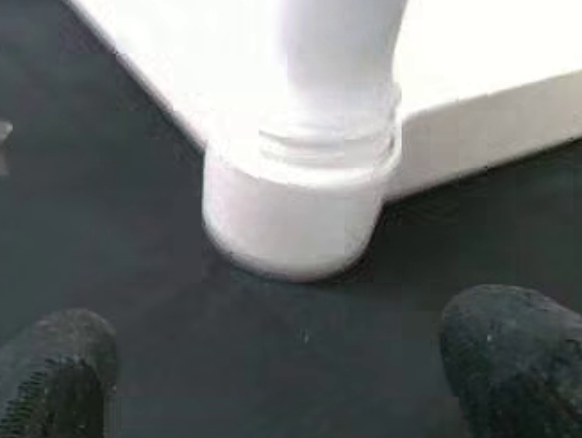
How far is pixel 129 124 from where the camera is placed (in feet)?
0.912

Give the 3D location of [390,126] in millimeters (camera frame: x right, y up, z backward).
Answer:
(27, 25, -202)

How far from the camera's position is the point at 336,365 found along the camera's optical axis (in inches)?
7.85

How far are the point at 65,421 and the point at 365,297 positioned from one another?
0.154m

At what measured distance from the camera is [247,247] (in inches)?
8.47

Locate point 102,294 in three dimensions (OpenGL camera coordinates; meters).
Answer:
(-0.055, -0.022, -0.207)

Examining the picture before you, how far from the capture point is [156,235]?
0.232 m

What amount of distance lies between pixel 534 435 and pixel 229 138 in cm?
14.0

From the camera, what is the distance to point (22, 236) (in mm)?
222

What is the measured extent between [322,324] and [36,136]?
0.433 ft

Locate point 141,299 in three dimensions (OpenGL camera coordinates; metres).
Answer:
(-0.044, -0.024, -0.208)

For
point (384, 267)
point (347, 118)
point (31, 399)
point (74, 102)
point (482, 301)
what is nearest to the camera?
point (31, 399)

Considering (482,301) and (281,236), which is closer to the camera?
(482,301)

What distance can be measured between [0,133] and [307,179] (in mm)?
129

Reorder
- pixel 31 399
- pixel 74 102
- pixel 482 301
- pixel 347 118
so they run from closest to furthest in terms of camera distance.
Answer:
pixel 31 399
pixel 482 301
pixel 347 118
pixel 74 102

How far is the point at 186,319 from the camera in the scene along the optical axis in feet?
0.671

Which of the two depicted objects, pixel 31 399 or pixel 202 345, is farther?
pixel 202 345

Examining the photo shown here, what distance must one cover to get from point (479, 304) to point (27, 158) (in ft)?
0.656

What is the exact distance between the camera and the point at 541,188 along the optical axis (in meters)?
0.281

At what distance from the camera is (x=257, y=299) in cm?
21.5

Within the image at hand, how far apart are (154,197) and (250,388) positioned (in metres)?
0.086

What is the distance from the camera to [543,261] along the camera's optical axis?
0.249m

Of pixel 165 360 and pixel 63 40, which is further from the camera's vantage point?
pixel 63 40
